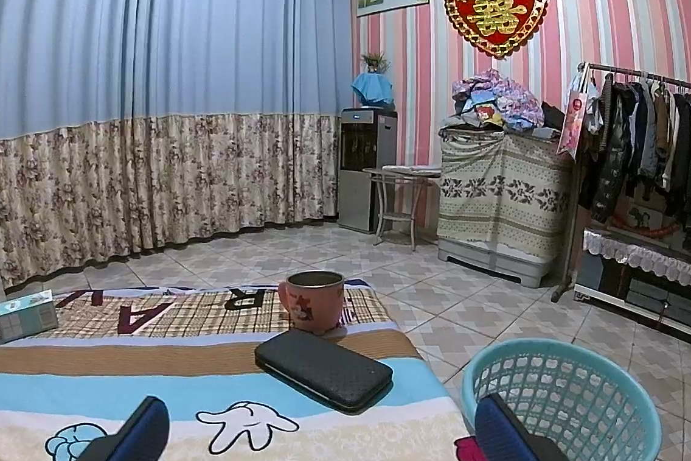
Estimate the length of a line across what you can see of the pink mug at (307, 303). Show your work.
Physical size ~ 9.0 cm
Edges: (280, 303), (344, 303)
Apparent size = 344 - 280 = 64 px
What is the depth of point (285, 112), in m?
2.80
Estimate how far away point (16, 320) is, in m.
0.45
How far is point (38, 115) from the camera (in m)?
1.64
